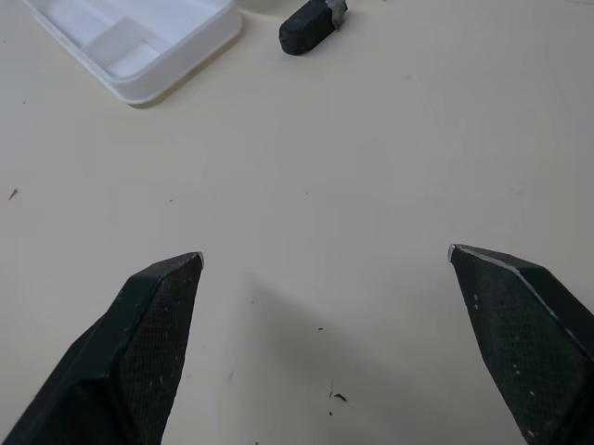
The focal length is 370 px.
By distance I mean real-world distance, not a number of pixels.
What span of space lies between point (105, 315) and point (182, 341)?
0.024 meters

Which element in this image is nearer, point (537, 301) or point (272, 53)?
point (537, 301)

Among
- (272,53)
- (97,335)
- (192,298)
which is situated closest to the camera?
(97,335)

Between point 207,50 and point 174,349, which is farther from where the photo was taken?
point 207,50

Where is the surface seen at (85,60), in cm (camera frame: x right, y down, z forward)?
(-11.8, -9.3, 20.6)

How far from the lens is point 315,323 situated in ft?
0.380

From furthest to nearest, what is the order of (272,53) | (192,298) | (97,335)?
(272,53), (192,298), (97,335)

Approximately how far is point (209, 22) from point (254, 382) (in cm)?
17.9

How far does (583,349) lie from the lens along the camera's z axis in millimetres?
57

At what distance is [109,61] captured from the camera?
212 mm

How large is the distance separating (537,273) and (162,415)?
3.17 inches

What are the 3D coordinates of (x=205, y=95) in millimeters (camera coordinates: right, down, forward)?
(-45, -66, 189)

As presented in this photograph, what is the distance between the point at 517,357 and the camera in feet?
0.239

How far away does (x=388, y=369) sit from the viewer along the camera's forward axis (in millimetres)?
100

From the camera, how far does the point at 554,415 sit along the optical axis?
0.063 m

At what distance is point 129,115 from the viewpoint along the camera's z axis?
0.193m

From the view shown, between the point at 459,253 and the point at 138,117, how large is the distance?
170 mm

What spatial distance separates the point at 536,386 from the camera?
6.7cm

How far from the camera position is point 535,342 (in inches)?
2.65

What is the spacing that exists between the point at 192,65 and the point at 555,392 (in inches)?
8.07

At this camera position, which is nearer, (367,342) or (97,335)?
(97,335)

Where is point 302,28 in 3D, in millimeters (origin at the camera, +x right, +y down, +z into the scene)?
(5, -95, 178)
